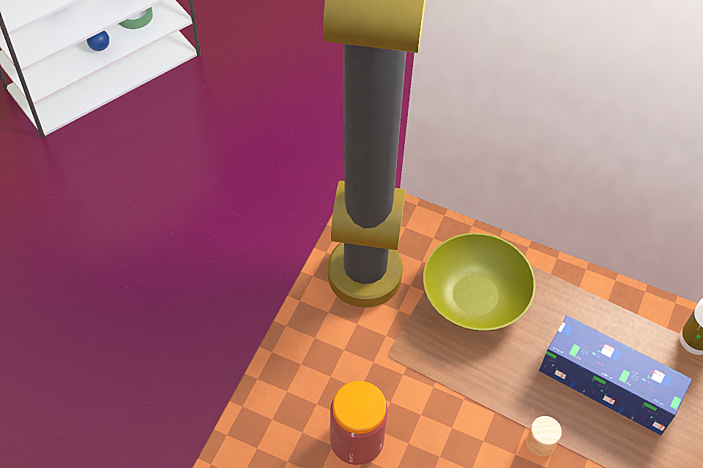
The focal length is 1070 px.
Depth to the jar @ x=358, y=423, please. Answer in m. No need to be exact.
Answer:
1.4 meters.
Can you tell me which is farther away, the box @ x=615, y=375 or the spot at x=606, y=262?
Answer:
The spot at x=606, y=262.
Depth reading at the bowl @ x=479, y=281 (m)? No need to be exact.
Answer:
1.7 meters.
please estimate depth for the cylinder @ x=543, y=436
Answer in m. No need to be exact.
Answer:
1.5 meters.
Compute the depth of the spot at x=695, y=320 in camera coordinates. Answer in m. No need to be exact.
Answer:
1.6 meters.
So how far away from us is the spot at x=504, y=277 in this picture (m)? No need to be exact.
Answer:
1.7 meters.
